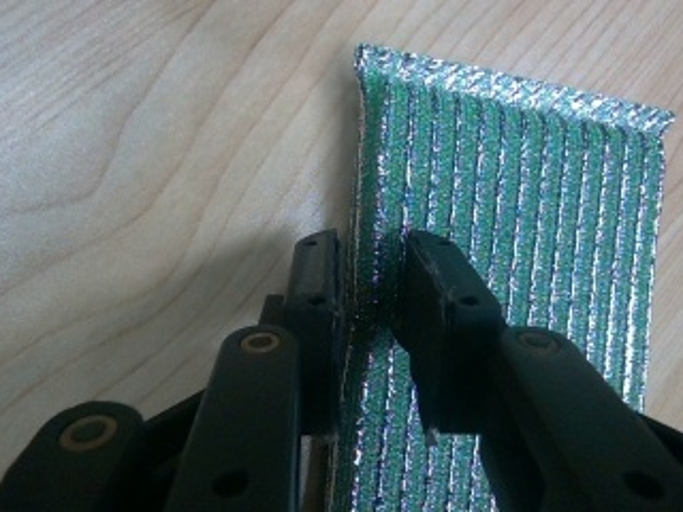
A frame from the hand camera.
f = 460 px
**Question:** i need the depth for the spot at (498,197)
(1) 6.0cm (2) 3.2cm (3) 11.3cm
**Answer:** 3

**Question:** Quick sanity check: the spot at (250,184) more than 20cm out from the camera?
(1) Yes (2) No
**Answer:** 2

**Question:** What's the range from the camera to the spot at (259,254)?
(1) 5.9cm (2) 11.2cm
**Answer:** 2

